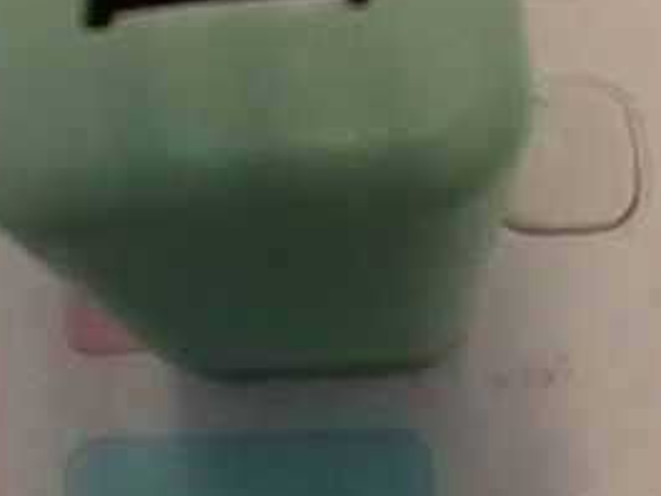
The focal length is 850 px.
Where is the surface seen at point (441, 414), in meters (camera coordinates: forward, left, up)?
(0.072, -0.010, -0.014)

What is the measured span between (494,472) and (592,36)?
0.04 meters

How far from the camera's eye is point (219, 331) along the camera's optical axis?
0.202 feet

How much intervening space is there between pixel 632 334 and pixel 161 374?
0.141 feet

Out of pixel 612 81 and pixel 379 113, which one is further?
pixel 612 81

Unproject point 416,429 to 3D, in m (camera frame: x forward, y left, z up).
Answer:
(0.072, -0.007, -0.016)

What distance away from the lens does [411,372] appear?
2.88 inches

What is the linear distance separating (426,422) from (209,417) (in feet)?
0.06

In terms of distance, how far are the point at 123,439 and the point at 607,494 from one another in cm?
4.3

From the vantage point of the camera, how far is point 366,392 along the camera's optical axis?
0.07 metres

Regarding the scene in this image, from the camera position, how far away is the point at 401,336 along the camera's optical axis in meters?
0.07

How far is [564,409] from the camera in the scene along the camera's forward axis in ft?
0.23

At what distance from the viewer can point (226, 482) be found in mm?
71

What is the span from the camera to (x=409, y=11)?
0.04 meters

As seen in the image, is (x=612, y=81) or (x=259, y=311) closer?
(x=259, y=311)

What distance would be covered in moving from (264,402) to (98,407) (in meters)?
0.01

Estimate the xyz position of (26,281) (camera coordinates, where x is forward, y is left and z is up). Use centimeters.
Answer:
(7.9, 3.0, -0.3)

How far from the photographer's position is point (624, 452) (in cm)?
7.0

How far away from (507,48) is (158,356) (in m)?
0.04

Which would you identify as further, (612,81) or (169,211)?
(612,81)

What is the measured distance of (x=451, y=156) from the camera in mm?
42
